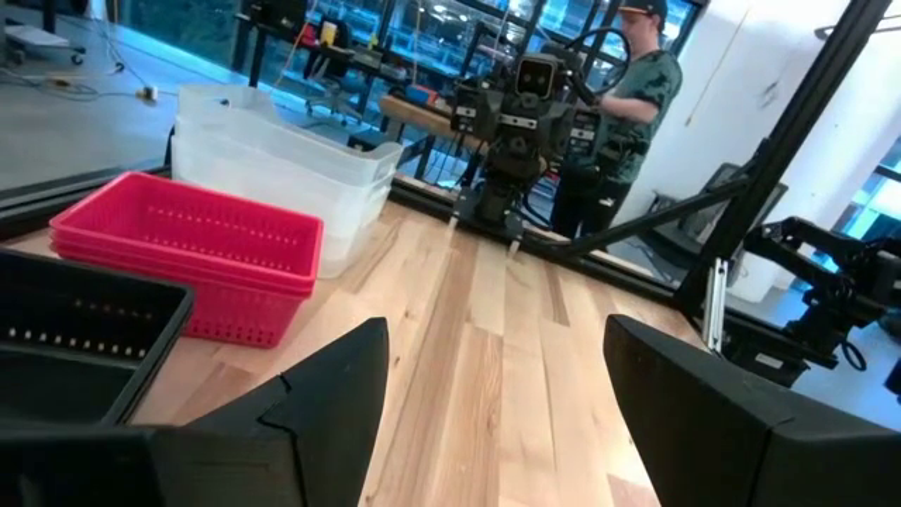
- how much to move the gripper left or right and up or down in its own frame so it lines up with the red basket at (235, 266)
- The sideways and vertical offset from the gripper's axis to the red basket at (235, 266) is 0.151 metres to the left and 0.049 metres down.
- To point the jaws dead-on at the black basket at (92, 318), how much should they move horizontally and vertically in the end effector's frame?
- It's 0.216 metres to the left and 0.064 metres down.
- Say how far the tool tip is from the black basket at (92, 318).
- 0.260 metres, roughly.
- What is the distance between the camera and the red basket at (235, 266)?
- I'd say 0.291 metres.
